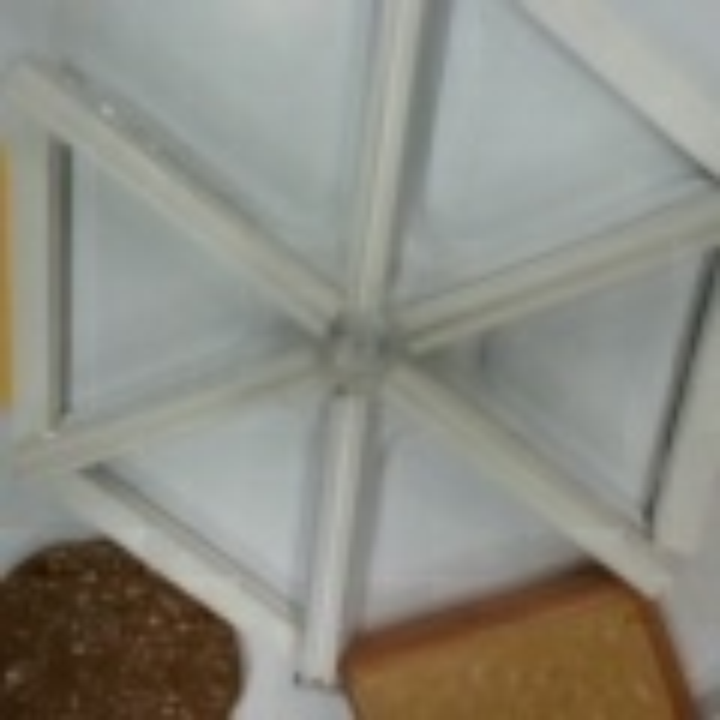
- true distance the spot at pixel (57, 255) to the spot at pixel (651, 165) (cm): 13.6
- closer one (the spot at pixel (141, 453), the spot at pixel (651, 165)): spot at pixel (651, 165)
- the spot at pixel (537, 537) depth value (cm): 22.9
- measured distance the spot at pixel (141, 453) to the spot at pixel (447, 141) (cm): 10.9
